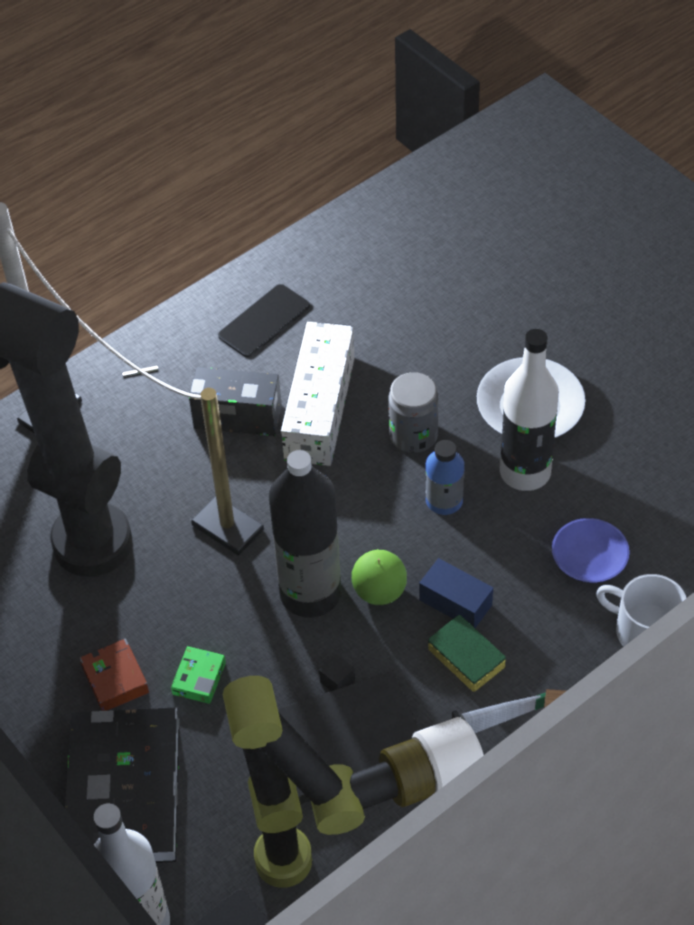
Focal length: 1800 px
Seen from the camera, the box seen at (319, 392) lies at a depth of 2.7 m.
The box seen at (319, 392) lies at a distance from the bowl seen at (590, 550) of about 0.5 m.
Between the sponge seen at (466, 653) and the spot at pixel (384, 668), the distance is 0.1 m.
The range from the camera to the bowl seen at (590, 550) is 2.6 m.
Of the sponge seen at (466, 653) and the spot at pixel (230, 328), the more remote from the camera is the spot at pixel (230, 328).
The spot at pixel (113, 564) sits 2.6 m from the camera.
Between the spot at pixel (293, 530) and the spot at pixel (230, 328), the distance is 0.6 m.
